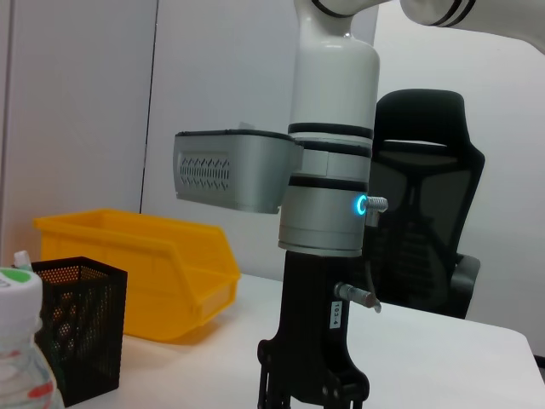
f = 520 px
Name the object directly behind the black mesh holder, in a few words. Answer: a yellow plastic bin
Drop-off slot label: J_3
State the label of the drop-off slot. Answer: The drop-off slot is labelled J_3.
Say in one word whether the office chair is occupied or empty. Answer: Empty
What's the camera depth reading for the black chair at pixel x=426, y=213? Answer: 6.2 feet
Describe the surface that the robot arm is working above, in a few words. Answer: a white tabletop
